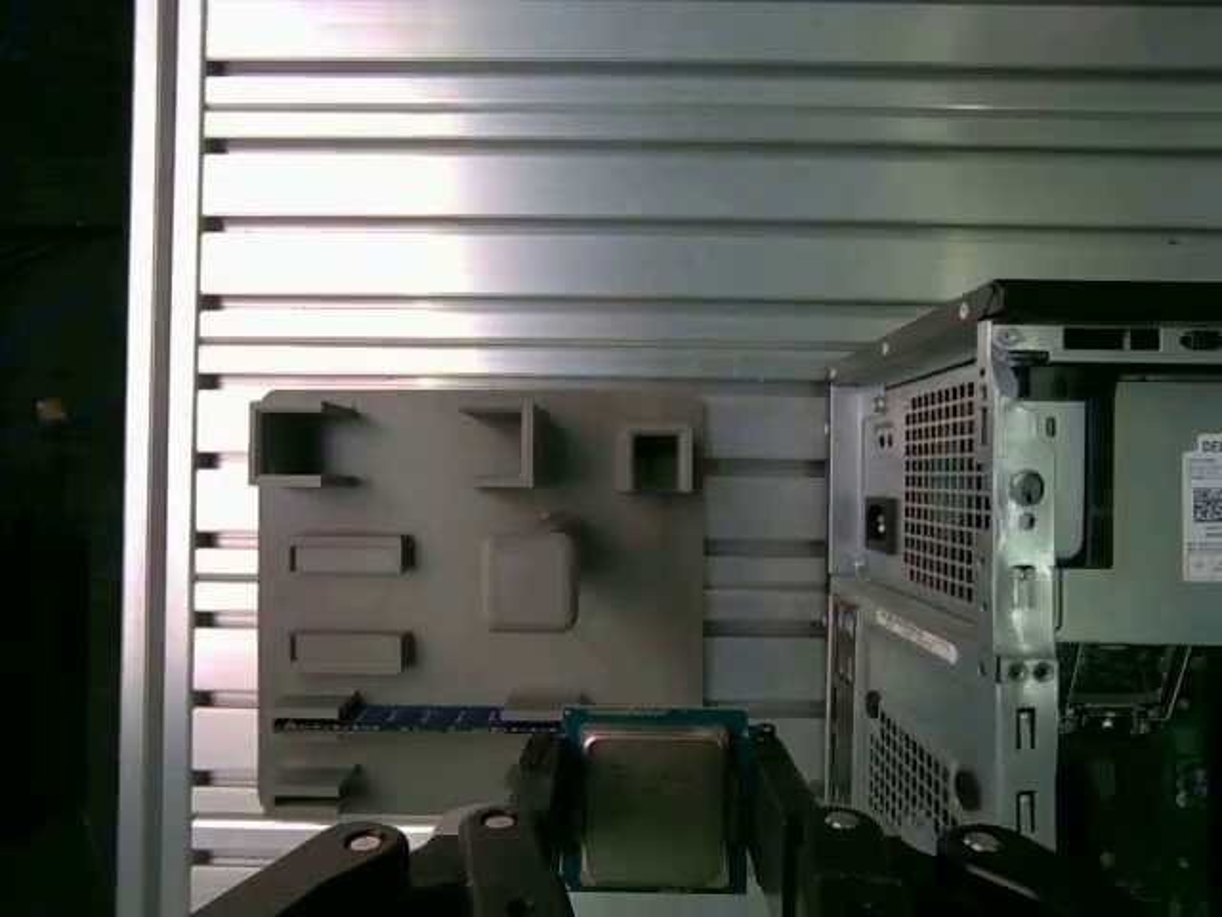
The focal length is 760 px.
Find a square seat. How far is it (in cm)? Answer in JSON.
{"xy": [529, 579], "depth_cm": 22.8}
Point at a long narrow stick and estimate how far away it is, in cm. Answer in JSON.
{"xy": [413, 719], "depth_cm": 35.2}
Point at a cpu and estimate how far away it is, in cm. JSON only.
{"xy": [652, 801], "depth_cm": 14.8}
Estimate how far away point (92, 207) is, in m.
1.240
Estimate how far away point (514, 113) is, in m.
0.377
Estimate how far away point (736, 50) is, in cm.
37.6
